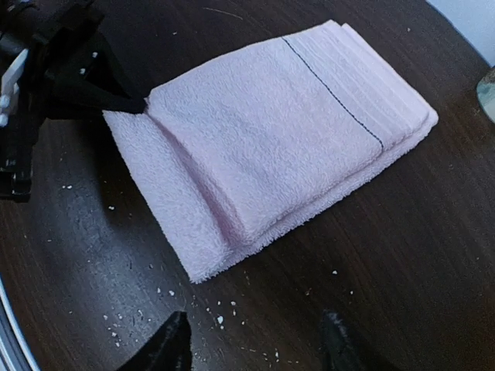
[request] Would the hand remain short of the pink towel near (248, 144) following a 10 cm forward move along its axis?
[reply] Yep
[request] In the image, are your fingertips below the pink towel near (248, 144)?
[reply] Yep
